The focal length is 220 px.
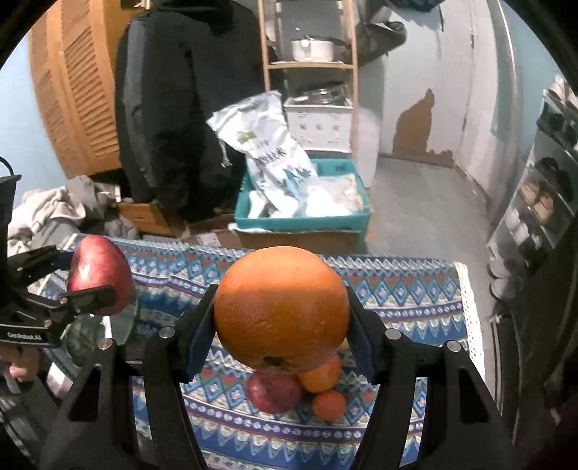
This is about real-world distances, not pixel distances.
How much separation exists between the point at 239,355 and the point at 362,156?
1.15 m

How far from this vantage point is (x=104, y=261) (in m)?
0.14

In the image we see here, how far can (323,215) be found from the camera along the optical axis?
559 millimetres

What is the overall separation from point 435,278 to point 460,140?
157.3 centimetres

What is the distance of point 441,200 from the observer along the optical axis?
1.07m

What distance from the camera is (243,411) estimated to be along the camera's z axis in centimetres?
24.7

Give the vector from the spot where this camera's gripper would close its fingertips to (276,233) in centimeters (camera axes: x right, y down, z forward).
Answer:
(-0.8, -3.9, 44.0)

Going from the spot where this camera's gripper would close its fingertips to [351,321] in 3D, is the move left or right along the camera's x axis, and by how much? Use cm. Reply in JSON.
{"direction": "right", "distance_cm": 3.0}

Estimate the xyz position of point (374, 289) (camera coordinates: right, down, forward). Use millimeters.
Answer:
(170, 99, 366)

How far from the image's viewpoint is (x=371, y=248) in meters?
0.90

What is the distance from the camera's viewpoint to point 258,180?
1.980 ft

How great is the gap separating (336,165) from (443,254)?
654 mm

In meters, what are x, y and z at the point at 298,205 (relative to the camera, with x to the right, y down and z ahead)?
(0.052, -0.077, 0.596)

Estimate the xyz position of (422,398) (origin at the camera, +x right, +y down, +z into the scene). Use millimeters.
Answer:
(217, 250, 216)

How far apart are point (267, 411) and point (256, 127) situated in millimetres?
618

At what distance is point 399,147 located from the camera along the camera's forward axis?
138.2 centimetres

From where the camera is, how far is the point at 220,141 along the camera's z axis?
52.2 cm

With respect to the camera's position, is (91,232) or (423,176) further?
(423,176)

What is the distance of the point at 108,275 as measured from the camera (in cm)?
13.7

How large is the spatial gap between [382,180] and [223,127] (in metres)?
1.07

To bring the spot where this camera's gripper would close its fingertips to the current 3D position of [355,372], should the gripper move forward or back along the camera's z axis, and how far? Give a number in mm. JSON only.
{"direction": "forward", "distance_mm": 150}

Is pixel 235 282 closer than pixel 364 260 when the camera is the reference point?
Yes

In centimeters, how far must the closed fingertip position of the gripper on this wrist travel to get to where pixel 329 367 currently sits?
19.1

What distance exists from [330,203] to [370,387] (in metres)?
0.44

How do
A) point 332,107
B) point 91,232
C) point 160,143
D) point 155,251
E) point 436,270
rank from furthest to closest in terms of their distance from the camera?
1. point 91,232
2. point 332,107
3. point 160,143
4. point 155,251
5. point 436,270

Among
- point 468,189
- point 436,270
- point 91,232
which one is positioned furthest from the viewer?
point 468,189
